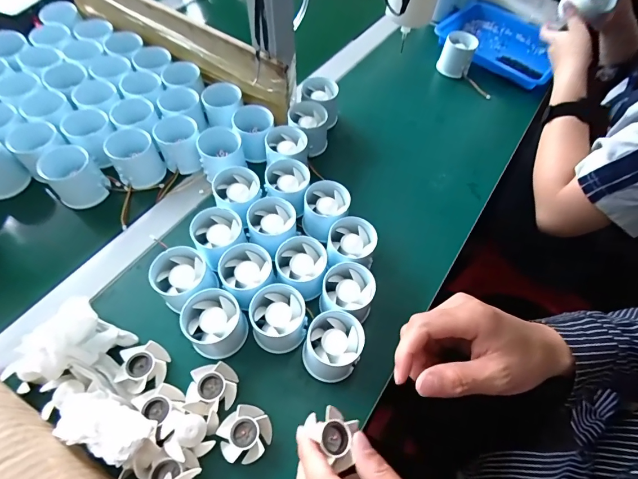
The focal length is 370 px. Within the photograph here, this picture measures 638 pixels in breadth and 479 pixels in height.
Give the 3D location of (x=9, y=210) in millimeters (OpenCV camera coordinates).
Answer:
(-390, -37, 494)

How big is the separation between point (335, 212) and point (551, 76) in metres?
0.49

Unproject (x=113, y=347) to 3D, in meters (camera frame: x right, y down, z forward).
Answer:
(-0.194, 0.103, 0.364)

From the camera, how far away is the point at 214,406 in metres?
0.33

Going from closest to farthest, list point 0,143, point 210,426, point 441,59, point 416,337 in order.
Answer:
point 416,337 → point 210,426 → point 0,143 → point 441,59

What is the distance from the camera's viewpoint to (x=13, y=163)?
0.46 m

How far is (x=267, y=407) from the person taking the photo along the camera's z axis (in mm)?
347

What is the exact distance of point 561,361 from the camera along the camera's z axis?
28.7 cm

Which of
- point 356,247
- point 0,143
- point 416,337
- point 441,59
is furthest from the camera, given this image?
point 441,59

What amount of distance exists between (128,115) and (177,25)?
0.14 meters

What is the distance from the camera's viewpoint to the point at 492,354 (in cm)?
27.1

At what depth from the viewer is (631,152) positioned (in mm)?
412

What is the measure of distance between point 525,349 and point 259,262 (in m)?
0.26

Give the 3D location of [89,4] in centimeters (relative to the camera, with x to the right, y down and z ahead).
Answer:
(-35.4, -36.6, 59.8)

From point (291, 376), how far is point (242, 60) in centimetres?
38.9

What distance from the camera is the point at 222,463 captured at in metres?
0.32

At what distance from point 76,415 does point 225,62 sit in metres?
0.43

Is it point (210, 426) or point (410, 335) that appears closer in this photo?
point (410, 335)

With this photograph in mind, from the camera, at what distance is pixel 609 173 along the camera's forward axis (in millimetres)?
421

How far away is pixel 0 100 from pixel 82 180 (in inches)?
6.82

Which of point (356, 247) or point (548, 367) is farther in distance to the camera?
point (356, 247)

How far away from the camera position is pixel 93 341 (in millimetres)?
350
